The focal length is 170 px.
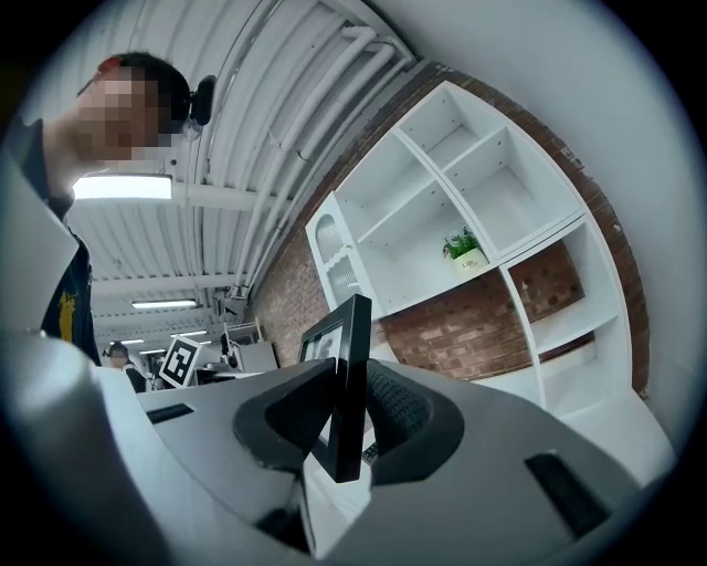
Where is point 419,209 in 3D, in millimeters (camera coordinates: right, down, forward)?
(258, -271, 595)

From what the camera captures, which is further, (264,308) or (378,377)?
(264,308)

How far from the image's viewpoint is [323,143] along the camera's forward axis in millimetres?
1073

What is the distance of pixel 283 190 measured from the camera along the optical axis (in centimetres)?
131.2

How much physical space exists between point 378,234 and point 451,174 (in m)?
0.357

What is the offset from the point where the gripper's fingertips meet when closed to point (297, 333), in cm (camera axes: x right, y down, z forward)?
(-63.1, 57.3, 171.5)

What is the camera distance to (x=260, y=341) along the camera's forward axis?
268.9cm

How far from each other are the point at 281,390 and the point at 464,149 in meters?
0.960

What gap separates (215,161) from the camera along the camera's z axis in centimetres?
108.1

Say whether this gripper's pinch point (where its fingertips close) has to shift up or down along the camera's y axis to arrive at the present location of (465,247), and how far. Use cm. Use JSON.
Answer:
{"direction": "up", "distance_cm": 17.0}

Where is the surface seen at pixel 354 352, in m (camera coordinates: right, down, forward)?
(0.001, 0.050, 0.108)

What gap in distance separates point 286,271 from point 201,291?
2.583 metres

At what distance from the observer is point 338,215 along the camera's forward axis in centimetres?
75.6

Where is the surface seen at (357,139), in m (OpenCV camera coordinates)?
(0.034, -1.079, 1.068)

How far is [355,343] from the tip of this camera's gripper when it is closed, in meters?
0.013

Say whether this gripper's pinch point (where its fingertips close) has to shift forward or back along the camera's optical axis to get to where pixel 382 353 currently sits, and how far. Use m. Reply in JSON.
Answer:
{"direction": "forward", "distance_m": 0.607}

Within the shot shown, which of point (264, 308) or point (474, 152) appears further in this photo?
point (264, 308)

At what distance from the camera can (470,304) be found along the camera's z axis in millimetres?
655

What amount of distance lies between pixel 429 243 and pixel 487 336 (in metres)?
0.499

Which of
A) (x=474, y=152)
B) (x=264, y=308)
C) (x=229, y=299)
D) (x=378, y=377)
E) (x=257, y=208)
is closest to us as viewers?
(x=378, y=377)

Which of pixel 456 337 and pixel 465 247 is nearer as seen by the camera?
pixel 465 247

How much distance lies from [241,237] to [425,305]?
2476mm

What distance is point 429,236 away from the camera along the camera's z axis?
0.718m

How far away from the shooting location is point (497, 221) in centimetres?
51.5

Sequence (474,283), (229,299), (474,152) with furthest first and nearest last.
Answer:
(229,299) → (474,283) → (474,152)

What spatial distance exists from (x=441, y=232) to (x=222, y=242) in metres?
2.680

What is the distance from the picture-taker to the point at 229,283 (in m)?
2.817
